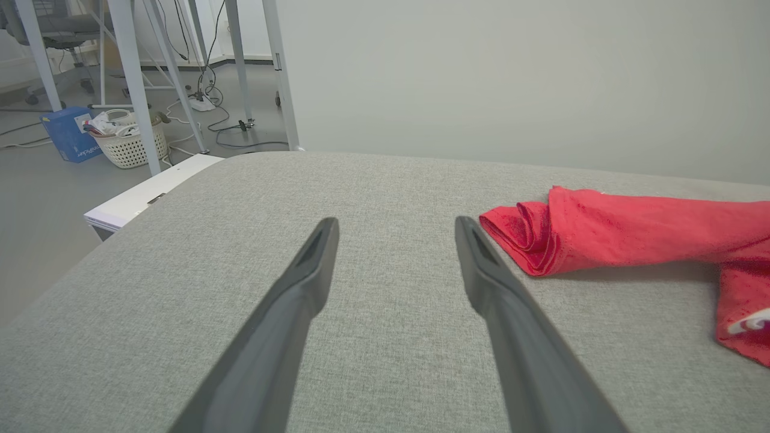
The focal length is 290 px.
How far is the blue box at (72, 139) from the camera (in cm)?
114.9
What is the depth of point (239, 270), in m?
0.244
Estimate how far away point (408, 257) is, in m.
0.251
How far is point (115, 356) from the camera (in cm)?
18.5
